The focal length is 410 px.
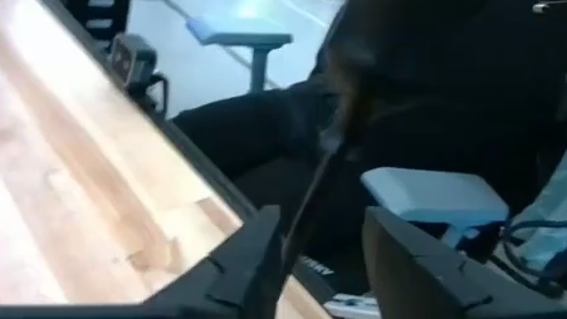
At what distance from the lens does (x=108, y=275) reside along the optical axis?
250 mm

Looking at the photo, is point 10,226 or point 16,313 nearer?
point 16,313

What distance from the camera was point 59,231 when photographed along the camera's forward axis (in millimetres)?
264

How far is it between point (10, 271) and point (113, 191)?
85mm

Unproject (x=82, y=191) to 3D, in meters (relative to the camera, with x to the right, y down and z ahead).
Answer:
(-0.145, 0.023, 0.294)

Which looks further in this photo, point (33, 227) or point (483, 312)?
point (33, 227)

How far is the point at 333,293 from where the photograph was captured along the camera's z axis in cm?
28.7

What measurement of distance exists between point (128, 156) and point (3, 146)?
0.09 meters

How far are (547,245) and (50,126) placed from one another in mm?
473

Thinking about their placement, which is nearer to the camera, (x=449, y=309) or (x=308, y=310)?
(x=449, y=309)

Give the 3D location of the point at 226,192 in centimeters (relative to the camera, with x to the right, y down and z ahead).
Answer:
(-4.6, 2.7, 33.6)

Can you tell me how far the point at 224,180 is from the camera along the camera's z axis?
1.135 feet

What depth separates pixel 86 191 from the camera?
296 millimetres

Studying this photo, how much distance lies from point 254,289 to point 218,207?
257 millimetres

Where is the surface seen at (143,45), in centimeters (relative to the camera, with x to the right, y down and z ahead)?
(-14.1, -11.5, 40.9)

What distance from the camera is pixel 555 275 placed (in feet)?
1.21

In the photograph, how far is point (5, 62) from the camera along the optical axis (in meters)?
0.39

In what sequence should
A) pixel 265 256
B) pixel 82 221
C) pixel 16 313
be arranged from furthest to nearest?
1. pixel 82 221
2. pixel 265 256
3. pixel 16 313

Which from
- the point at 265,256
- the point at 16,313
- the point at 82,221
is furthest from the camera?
the point at 82,221

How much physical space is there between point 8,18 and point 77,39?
0.257 feet

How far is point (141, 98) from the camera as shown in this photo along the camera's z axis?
404 millimetres

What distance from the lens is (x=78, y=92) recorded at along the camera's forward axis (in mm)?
385

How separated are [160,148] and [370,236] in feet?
0.94
